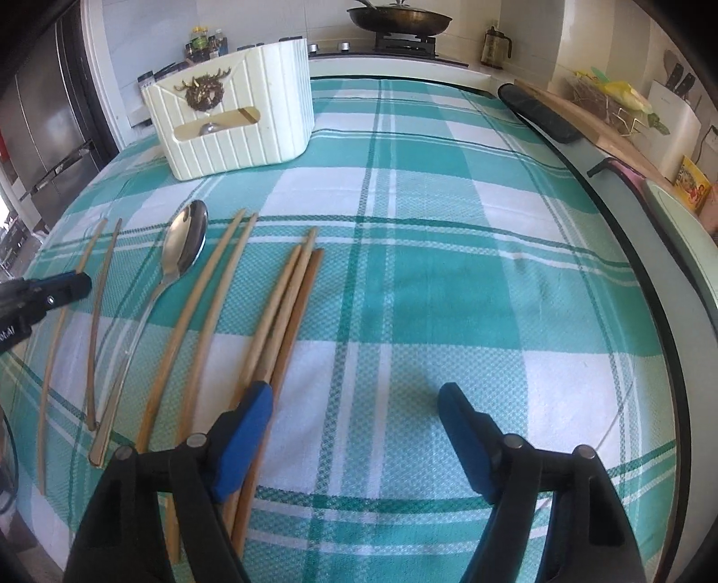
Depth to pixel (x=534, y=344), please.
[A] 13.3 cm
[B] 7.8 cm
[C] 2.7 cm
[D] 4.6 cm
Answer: [A] 13.3 cm
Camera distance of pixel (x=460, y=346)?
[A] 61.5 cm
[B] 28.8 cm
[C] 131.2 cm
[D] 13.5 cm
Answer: [D] 13.5 cm
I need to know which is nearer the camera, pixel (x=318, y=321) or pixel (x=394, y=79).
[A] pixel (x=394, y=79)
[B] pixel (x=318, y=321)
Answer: [B] pixel (x=318, y=321)
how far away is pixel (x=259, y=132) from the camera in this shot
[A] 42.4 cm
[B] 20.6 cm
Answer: [B] 20.6 cm
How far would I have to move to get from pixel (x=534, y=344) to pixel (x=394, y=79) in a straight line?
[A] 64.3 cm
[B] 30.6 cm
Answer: [A] 64.3 cm
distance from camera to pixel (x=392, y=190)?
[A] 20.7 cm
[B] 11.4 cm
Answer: [A] 20.7 cm
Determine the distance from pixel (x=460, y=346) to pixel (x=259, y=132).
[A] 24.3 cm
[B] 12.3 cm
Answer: [A] 24.3 cm
